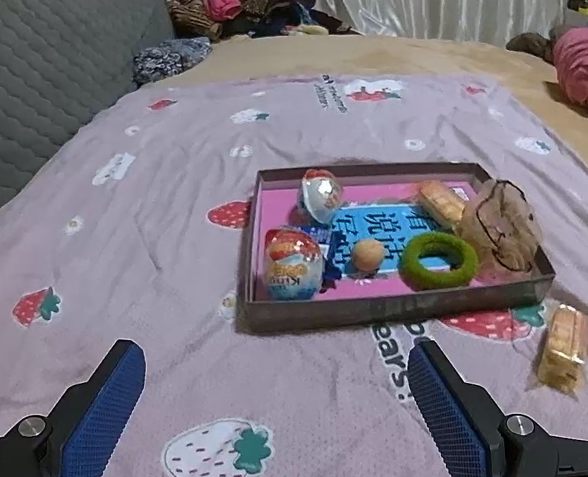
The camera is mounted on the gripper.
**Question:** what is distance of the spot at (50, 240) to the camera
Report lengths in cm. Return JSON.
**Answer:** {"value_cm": 43.9}

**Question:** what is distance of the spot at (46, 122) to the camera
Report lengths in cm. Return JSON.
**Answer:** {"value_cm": 71.7}

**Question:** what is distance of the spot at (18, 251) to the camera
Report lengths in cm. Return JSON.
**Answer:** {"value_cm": 41.9}

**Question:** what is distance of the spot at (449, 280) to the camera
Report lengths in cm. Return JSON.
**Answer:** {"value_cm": 34.8}

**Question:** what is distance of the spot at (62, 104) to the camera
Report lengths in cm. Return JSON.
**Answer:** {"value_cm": 77.8}

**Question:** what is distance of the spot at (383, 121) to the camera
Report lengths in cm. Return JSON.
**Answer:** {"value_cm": 66.8}

